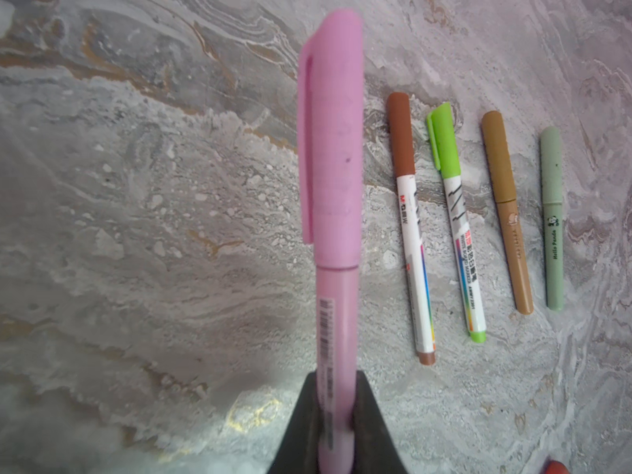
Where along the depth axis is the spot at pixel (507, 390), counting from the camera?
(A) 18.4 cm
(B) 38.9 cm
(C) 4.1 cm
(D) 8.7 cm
A
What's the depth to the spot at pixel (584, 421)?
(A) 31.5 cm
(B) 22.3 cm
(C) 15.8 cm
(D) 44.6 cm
B
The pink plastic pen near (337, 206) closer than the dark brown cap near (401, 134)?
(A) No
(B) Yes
B
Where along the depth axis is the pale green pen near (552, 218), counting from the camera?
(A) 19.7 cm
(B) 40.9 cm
A
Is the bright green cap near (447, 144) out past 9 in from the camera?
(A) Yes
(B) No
B
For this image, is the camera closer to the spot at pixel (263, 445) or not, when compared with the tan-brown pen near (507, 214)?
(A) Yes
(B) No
A
